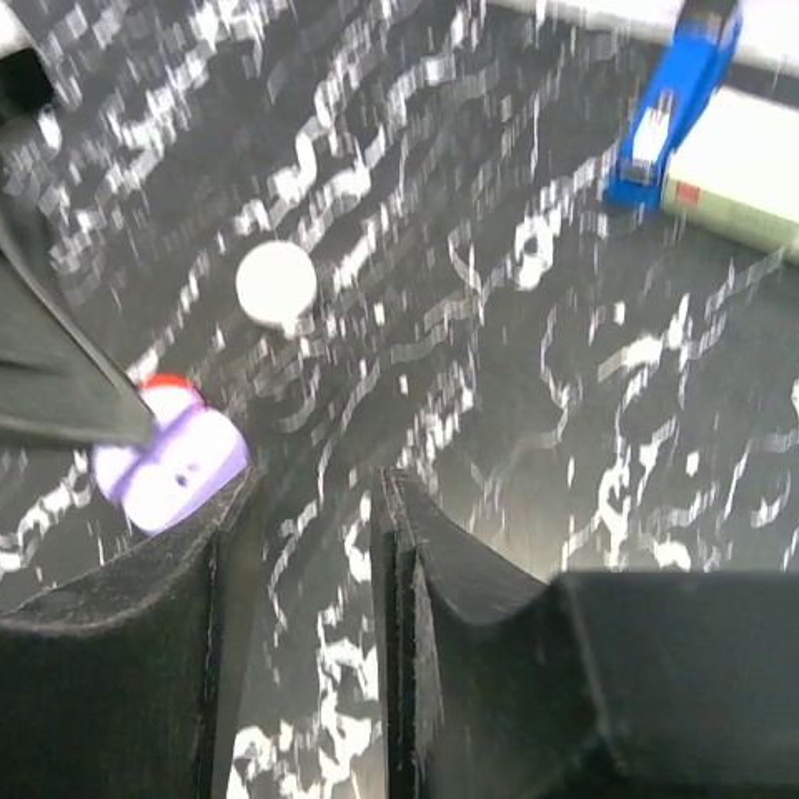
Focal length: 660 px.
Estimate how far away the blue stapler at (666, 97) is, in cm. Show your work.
True size ≈ 3.3 cm
Endpoints: (647, 89), (700, 113)
Apparent size = √((700 − 647)² + (113 − 89)²) = 58 px
Distance from the camera = focal length × true size / apparent size = 660 × 3.3 / 58 = 37.6 cm
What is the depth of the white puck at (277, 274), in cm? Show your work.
True size ≈ 5.4 cm
Endpoints: (277, 242), (277, 327)
Apparent size = 327 − 242 = 85 px
Distance from the camera = focal length × true size / apparent size = 660 × 5.4 / 85 = 41.9 cm
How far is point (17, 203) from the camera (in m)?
0.264
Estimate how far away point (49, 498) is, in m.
0.402
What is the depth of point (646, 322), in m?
0.356
